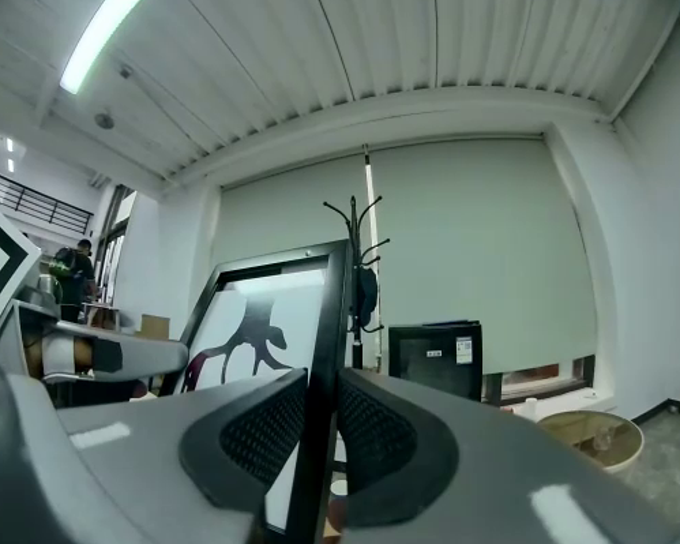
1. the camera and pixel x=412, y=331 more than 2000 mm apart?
No.
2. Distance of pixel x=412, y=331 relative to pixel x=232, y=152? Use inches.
Looks like 85.6 in.
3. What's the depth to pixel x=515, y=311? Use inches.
44.6 in, roughly.
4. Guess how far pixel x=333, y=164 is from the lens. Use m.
Maybe 1.698 m.
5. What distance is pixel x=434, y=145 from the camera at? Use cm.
The camera is 148.2 cm from pixel x=434, y=145.
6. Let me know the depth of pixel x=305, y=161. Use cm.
Estimated at 177.1 cm.
